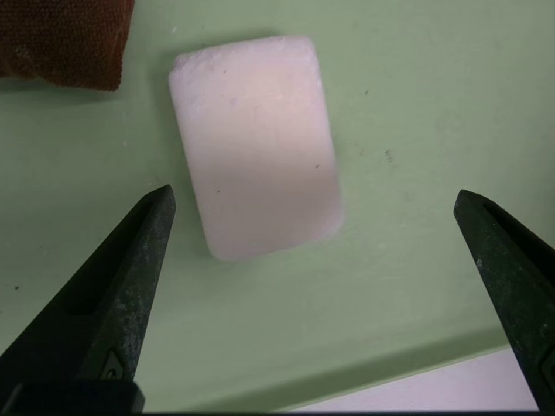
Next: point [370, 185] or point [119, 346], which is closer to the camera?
Point [119, 346] is closer to the camera.
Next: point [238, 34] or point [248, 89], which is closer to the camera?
Point [248, 89] is closer to the camera.
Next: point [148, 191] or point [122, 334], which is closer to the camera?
Point [122, 334] is closer to the camera.
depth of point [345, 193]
I'd estimate 18.7 centimetres.
